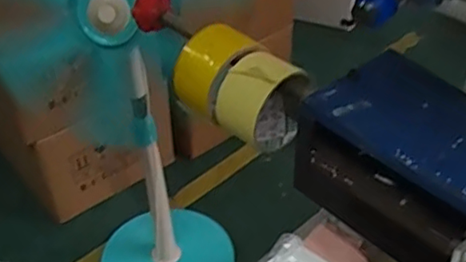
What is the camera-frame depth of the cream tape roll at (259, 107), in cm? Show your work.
Opposite edges: (282, 59), (241, 140)
True span across the view: about 8.5 cm
Span in pixels = sqrt((282 - 241)^2 + (140 - 59)^2) = 91 px
Focal length: about 620 px
Depth = focal length * true span / span in pixels = 620 * 8.5 / 91 = 57.9 cm
